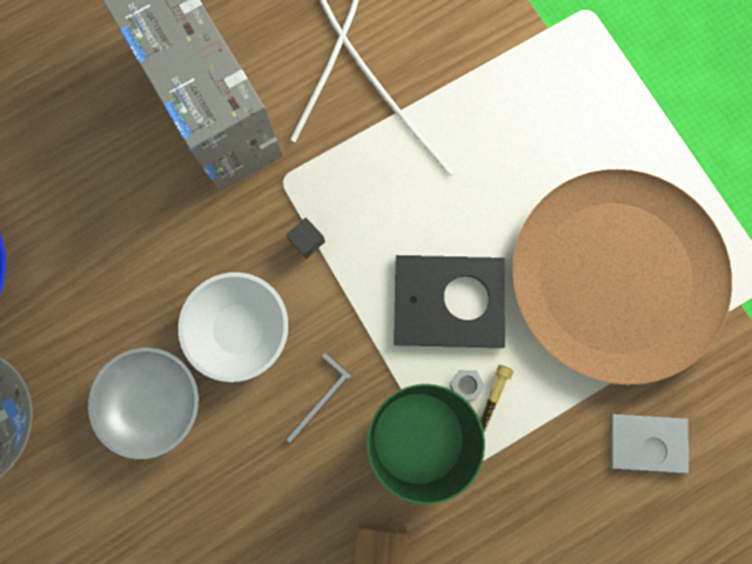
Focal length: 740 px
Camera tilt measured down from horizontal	80 deg
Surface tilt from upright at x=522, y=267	56 deg
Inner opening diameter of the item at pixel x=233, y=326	0.087 meters
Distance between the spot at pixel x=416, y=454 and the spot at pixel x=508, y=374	0.105 meters
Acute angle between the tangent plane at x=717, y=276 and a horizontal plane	33 deg
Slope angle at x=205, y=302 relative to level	47 deg
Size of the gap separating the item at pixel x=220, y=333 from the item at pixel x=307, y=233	0.040 meters
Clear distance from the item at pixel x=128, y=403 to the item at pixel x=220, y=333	0.005 meters
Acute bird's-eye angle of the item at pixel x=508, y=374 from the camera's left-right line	66 deg
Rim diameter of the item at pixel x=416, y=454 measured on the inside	0.083 meters
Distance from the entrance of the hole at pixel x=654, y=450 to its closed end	0.003 meters
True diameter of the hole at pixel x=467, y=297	0.040 meters
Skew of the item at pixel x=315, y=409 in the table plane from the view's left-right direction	49 deg
